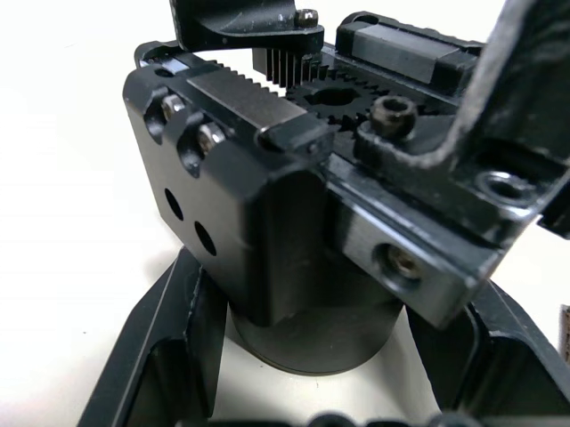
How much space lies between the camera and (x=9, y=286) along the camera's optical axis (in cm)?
9.7

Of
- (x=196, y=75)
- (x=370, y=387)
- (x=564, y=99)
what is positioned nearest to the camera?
(x=564, y=99)

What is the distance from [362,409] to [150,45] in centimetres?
8.9

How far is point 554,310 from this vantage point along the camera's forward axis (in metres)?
0.10

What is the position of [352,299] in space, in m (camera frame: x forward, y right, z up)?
(0.063, 0.012, -0.016)

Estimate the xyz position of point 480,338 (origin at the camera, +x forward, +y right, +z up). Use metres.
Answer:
(0.059, 0.034, -0.022)

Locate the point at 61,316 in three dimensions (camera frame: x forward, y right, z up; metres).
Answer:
(0.091, -0.059, -0.028)

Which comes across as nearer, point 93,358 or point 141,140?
point 141,140

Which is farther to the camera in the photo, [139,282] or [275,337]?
[139,282]

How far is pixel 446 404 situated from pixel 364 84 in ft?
0.21

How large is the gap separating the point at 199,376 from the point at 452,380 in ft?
0.16

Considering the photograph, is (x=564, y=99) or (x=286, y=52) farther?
(x=286, y=52)

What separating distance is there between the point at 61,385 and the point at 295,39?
0.09 m

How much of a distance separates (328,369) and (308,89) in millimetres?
63

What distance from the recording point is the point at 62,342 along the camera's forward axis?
0.09 m

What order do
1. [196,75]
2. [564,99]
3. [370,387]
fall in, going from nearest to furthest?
[564,99]
[196,75]
[370,387]

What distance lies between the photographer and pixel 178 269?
68 millimetres

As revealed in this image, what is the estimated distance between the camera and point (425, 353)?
74 mm

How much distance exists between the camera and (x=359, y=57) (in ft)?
0.23

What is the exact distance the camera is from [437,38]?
0.07 metres

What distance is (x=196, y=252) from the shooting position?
0.06 meters

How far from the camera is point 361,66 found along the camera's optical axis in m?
0.07

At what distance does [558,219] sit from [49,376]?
0.11m
